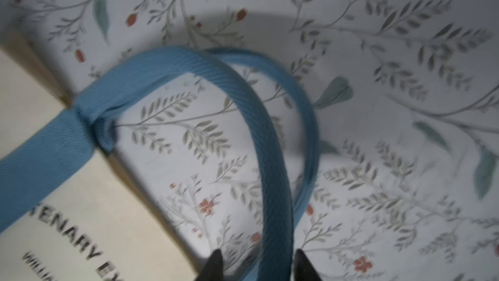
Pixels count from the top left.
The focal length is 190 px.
Input: Gripper-to-blue strap @ x=132, y=80 alignment offset, please.
Output: 8.9 cm to the left, then 7.1 cm up
Input: How much more forward travel do the fingers need to be level with the blue strap @ x=132, y=80?
Output: ~7.3 cm
